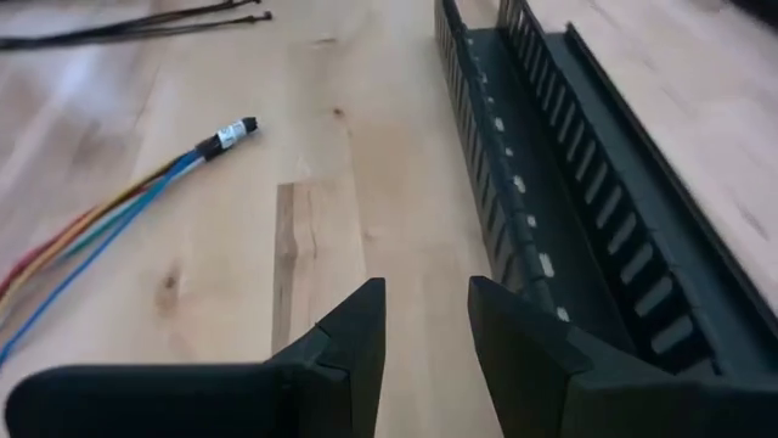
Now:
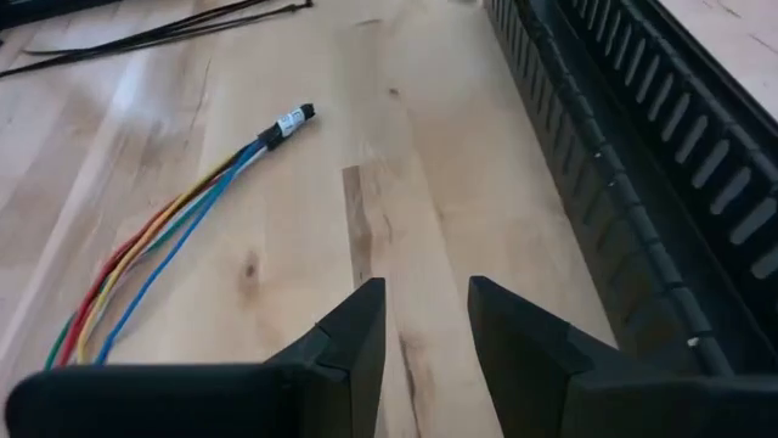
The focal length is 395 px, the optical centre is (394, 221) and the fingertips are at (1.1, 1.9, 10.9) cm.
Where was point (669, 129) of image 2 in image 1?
[581, 169]
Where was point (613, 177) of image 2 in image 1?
[513, 215]
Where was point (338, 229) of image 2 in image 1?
[265, 244]
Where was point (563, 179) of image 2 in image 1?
[482, 210]
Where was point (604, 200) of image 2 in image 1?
[506, 235]
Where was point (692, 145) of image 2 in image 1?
[597, 187]
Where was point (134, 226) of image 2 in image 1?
[54, 227]
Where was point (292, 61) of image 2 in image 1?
[243, 72]
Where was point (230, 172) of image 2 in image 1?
[162, 180]
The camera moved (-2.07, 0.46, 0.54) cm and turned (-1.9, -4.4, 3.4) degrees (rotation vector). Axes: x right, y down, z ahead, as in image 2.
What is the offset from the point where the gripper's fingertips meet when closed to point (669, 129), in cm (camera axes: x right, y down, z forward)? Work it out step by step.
Same point in image 1: (581, 169)
Lens distortion: small
Corrected for the turn = (581, 169) rotated by (1.9, 4.4, -3.4) degrees = (617, 141)
Disparity in x = 617 - 669 = -52 px
Pixels from centre = 617 - 394 = 223 px
Depth = (focal length * move right - pixels from centre * move ahead) / disparity = (395 * (-2.07) - 223 * 0.54) / (-52) = (-817.65 - 120.42) / (-52) = -938.07 / (-52) = 18.0 cm
Right of the camera ~ 12.7 cm
Down from the camera ~ -4.2 cm
From the fingertips = (right, down, depth) - fingertips = (12.7, -4.2, 18.0) - (1.1, 1.9, 10.9) = (11.6, -6.1, 7.1) cm
If I closed now, would that point be between the fingertips? no
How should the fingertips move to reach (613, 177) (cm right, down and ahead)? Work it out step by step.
Same point in image 1: (513, 215)
Lens distortion: small
Corrected for the turn = (513, 215) rotated by (1.9, 4.4, -3.4) degrees = (546, 193)
Disparity in x = 546 - 613 = -67 px
Pixels from centre = 546 - 394 = 152 px
Depth = (focal length * move right - pixels from centre * move ahead) / disparity = (395 * (-2.07) - 152 * 0.54) / (-67) = (-817.65 - 82.08) / (-67) = -899.73 / (-67) = 13.4 cm
Right of the camera = (x - centre x) * depth / focal length = (613 - 394) * 13.4 / 395 = 7.4 cm
Down from the camera = (y - centre y) * depth / focal length = (177 - 221) * 13.4 / 395 = -1.5 cm
From the fingertips = (right, down, depth) - fingertips = (7.4, -1.5, 13.4) - (1.1, 1.9, 10.9) = (6.3, -3.4, 2.5) cm
If I closed now, would that point be between the fingertips? no
